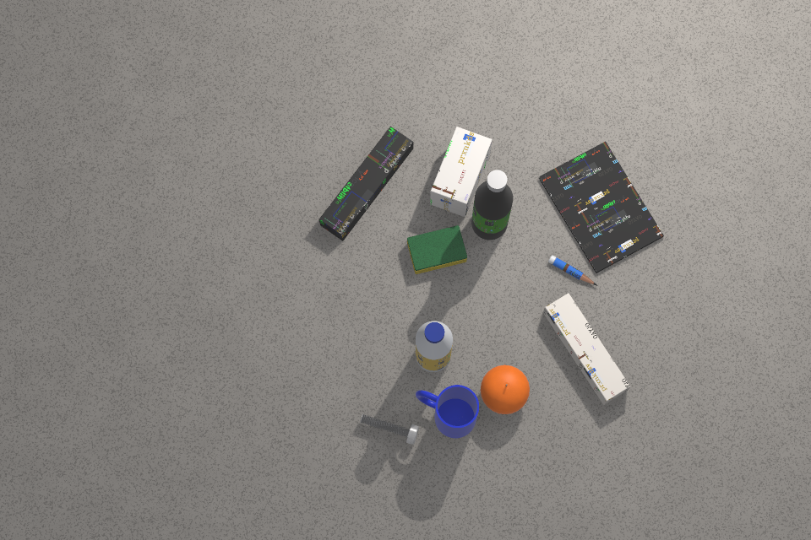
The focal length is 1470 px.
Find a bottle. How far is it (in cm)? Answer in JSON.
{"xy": [492, 207], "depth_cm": 226.1}
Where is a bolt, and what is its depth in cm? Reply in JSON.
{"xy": [392, 428], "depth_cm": 231.6}
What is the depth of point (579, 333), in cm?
233.2
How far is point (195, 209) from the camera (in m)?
2.429
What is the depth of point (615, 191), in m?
2.422
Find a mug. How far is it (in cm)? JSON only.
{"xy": [453, 409], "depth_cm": 233.9}
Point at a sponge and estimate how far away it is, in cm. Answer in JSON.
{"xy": [437, 250], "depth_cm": 237.9}
